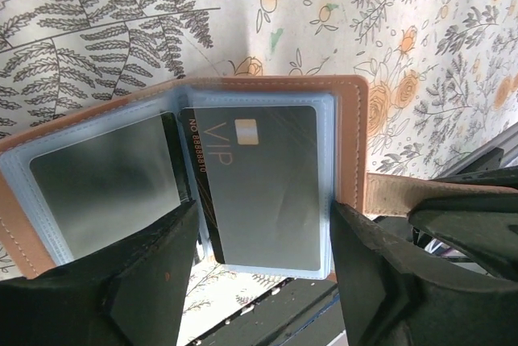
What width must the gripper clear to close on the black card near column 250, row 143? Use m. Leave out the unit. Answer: 0.054
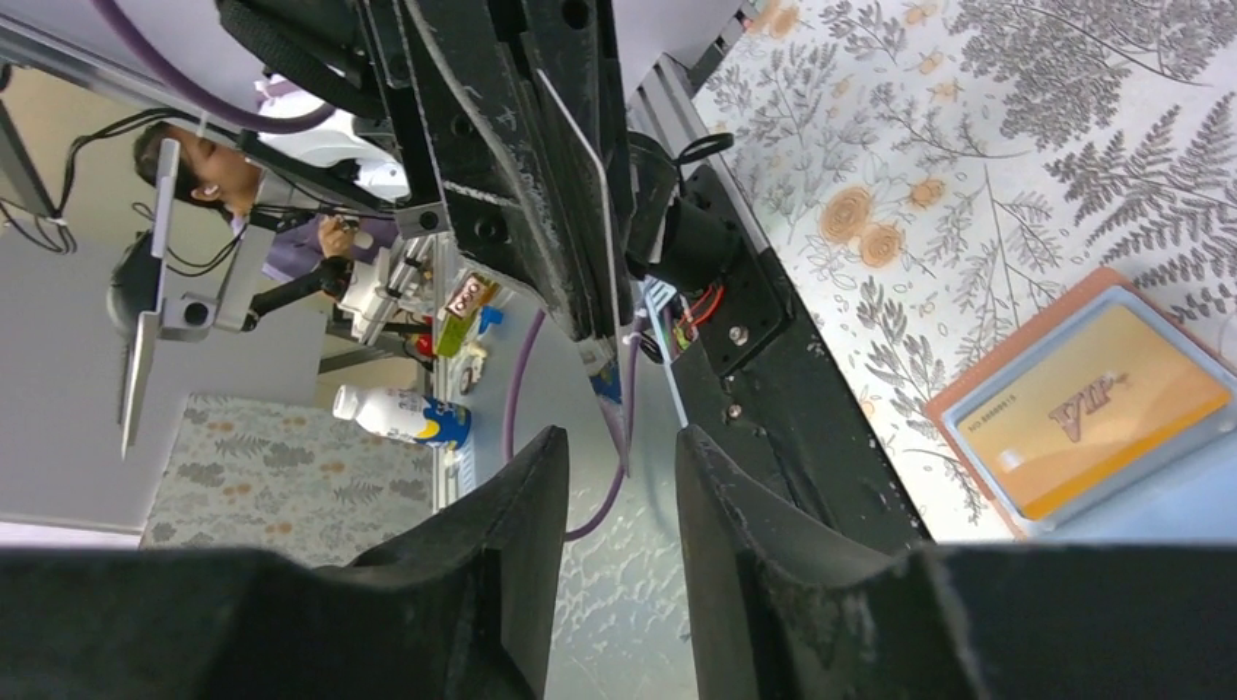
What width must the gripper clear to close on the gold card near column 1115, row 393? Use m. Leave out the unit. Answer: 0.054
